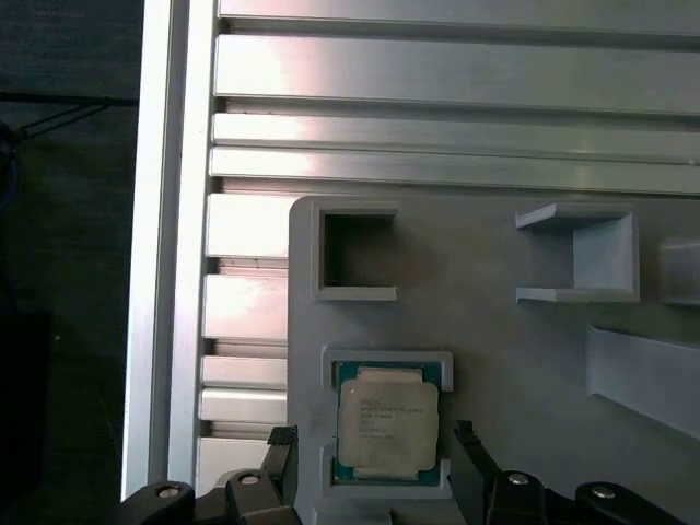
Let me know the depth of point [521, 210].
About 20.5 cm.
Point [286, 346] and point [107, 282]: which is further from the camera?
Point [107, 282].
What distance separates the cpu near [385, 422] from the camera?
About 18.8 cm.
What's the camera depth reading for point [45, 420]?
About 105.8 cm.
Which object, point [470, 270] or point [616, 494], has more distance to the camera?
Point [470, 270].
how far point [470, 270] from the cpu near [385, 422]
About 8.0 cm.
